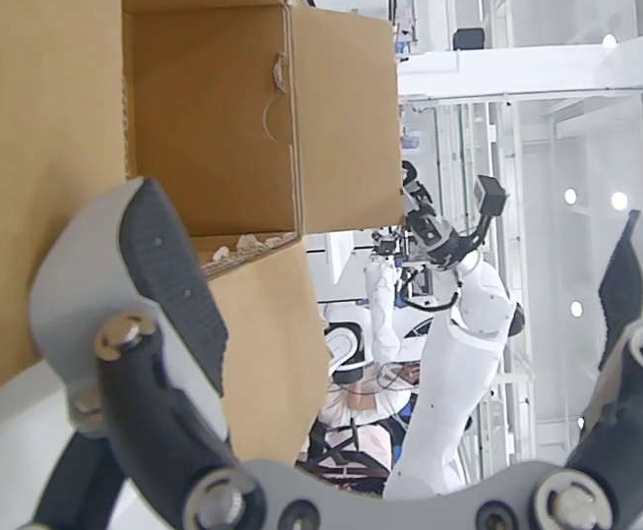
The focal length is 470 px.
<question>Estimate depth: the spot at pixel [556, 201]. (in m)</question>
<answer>I'd say 6.001m.</answer>
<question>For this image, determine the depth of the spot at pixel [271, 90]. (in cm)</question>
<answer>Somewhere near 44.0cm.</answer>
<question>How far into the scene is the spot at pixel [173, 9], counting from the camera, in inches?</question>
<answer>About 17.3in.</answer>
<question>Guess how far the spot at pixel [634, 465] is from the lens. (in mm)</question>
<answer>Estimated at 64mm.</answer>
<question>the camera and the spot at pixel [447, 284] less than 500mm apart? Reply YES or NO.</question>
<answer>NO</answer>
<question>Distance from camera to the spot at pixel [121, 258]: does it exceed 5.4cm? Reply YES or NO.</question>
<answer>YES</answer>
